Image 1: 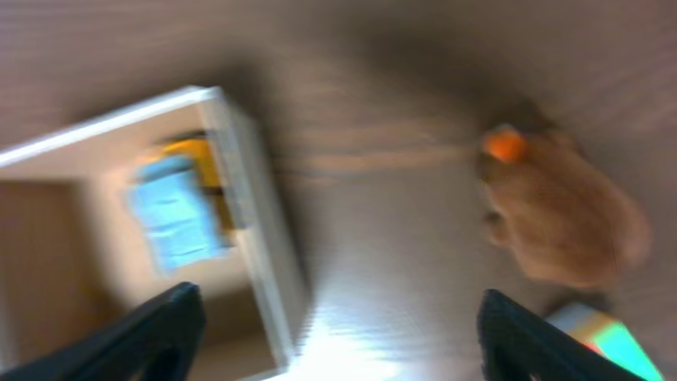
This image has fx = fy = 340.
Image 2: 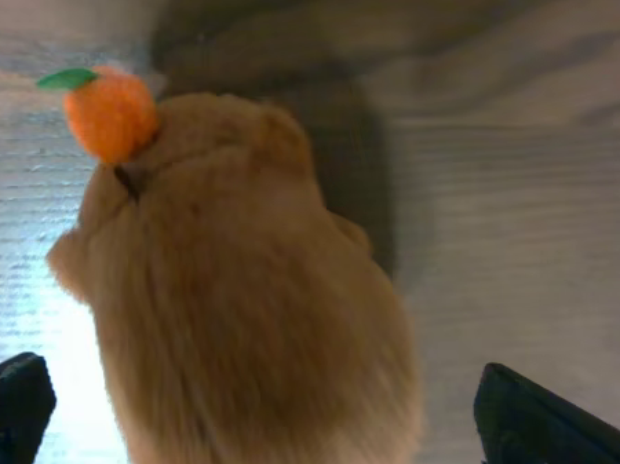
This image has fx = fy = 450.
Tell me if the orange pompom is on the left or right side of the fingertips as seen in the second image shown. Left.
